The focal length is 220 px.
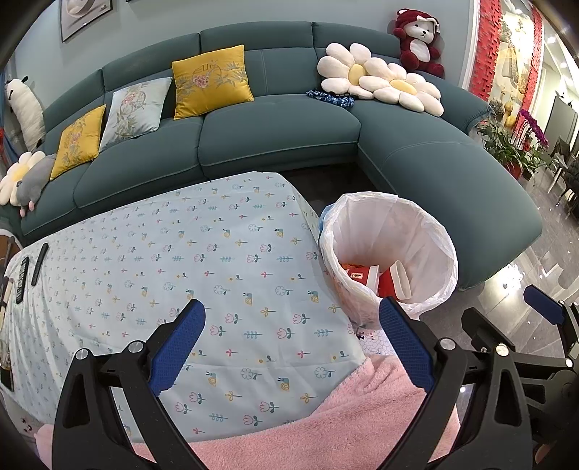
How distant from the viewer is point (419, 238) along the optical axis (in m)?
0.42

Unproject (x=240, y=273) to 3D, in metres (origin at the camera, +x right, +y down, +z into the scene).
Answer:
(-0.081, 0.063, 0.352)

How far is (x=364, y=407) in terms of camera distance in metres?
0.19

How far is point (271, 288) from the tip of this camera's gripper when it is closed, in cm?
21.2

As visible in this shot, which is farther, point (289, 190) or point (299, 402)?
point (289, 190)

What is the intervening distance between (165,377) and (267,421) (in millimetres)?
229

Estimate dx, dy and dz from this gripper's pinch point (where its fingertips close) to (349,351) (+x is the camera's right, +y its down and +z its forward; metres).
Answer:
(0.080, 0.125, 0.136)

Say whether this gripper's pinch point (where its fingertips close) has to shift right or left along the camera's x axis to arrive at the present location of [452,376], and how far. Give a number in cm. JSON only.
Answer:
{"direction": "right", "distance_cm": 5.5}

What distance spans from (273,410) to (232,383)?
6.5cm

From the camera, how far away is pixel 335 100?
0.95 metres

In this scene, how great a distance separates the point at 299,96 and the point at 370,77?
48.8 cm

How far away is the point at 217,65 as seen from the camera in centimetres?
88.0

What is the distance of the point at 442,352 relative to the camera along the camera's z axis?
62mm

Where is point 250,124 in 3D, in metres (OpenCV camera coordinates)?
(-0.163, -0.452, 0.828)

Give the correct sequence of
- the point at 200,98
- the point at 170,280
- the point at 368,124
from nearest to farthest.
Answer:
the point at 170,280 → the point at 368,124 → the point at 200,98

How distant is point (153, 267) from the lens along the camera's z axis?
358 mm

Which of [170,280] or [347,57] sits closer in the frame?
[170,280]

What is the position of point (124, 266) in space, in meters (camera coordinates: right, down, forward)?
(-0.337, 0.065, 0.357)

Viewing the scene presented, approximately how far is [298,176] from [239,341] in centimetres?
106.2

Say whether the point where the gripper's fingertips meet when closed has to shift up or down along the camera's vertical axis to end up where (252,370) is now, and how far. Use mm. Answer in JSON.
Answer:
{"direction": "down", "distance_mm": 145}

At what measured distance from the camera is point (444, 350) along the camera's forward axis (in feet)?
0.20

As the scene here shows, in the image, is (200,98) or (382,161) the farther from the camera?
(200,98)

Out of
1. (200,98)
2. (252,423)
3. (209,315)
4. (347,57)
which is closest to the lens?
(252,423)

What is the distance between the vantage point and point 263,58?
1017mm

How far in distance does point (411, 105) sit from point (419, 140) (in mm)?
415

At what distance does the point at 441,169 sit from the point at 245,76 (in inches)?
41.30

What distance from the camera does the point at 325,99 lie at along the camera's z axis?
3.167ft
